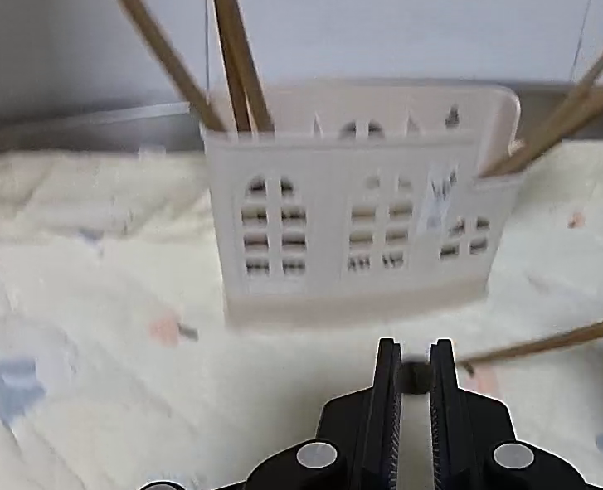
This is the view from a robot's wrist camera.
range to the spot at pixel (292,168) - 0.263 m.
estimated 3D distance, the spot at pixel (72,202) to the spot at pixel (36,478) - 0.190 m.
sensor-to-spot at pixel (569,224) distance - 0.425 m.
the spot at pixel (72,202) vs the spot at pixel (36,478) nearer - The spot at pixel (36,478).
the spot at pixel (238,135) range from camera - 0.252 m.
the spot at pixel (278,168) depth from viewpoint - 0.263 m.
